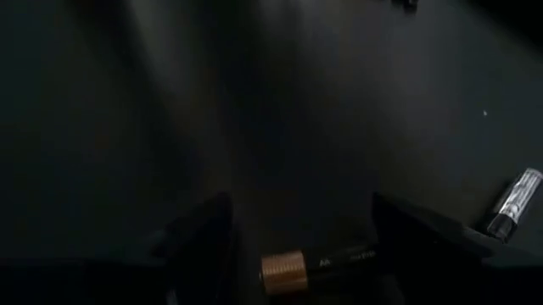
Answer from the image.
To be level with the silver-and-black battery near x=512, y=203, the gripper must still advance 1.2 centimeters.
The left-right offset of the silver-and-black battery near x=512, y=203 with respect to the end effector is 9.8 centimeters to the right.
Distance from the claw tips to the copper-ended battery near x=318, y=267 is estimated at 2.6 centimeters.
